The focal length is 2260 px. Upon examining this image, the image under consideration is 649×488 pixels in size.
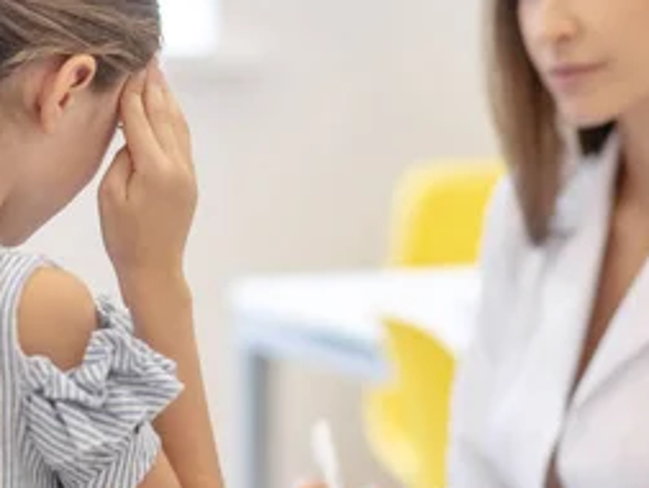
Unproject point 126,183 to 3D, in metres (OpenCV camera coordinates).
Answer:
(-0.12, -0.04, 1.41)

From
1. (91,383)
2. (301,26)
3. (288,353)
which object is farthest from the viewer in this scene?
(301,26)

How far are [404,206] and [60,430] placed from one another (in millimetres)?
2608

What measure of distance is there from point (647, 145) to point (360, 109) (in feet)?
7.40

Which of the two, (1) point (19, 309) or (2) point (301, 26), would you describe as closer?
(1) point (19, 309)

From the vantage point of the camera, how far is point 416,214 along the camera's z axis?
3.84 m

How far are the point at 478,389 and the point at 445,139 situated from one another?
226cm

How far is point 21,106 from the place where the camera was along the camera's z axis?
138cm

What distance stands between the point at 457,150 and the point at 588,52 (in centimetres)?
243

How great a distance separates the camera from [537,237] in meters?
2.17

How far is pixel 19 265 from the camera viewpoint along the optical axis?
133 cm

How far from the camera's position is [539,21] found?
2.03 m

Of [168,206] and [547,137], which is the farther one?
[547,137]

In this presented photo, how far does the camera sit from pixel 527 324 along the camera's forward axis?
2158 mm

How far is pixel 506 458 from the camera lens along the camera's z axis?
2.09 meters

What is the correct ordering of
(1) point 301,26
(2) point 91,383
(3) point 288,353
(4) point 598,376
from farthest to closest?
(1) point 301,26 → (3) point 288,353 → (4) point 598,376 → (2) point 91,383

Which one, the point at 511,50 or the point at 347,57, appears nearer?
the point at 511,50

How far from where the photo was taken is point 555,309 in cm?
211

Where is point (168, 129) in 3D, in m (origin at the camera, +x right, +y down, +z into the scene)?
(-0.10, -0.07, 1.42)

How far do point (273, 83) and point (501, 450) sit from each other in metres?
2.25

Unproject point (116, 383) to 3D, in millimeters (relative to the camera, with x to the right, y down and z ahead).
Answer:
(-121, 81, 1314)

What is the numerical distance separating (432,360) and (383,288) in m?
0.58

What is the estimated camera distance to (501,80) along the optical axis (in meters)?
2.17
